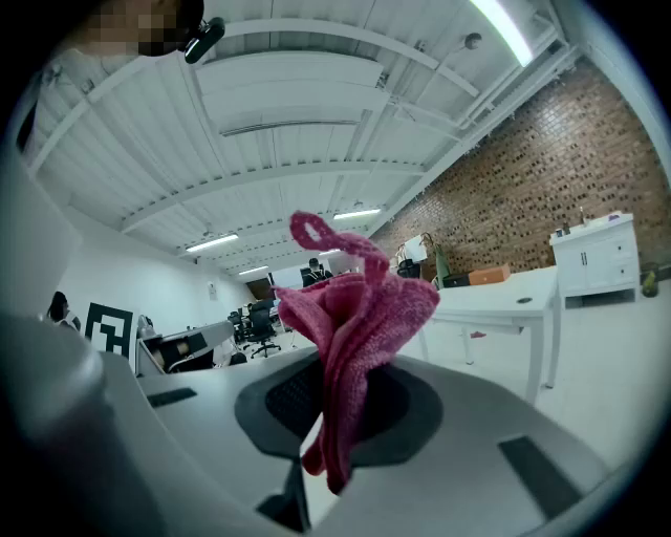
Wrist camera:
Subtracting the depth of the spot at <421, 267> from that of the spot at <221, 257> gives 0.97 m.
Ranking the spot at <289, 138> and the spot at <203, 321> by depth, the farther comes out as the spot at <203, 321>.
The distance from the camera to the spot at <469, 238> is 2.27 m.
